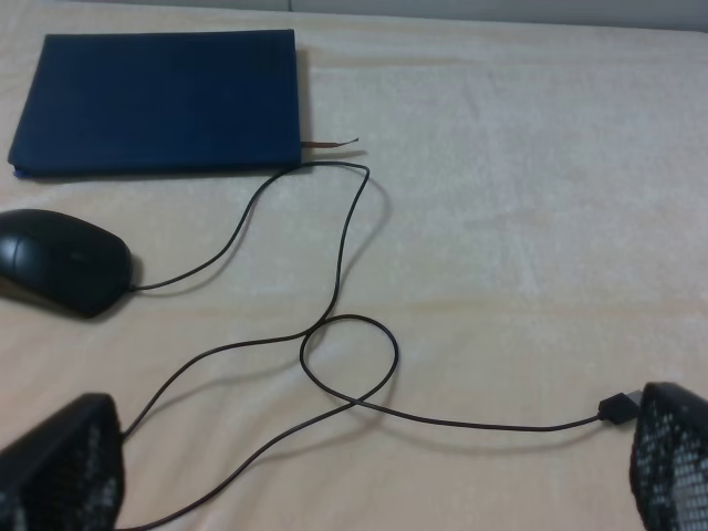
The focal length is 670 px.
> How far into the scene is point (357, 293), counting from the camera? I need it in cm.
44.1
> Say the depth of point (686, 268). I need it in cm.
46.4
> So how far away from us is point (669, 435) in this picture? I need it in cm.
10.2
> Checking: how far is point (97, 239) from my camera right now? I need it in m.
0.434
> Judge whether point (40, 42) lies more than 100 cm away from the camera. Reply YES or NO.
NO.
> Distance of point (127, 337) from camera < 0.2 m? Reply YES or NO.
NO.
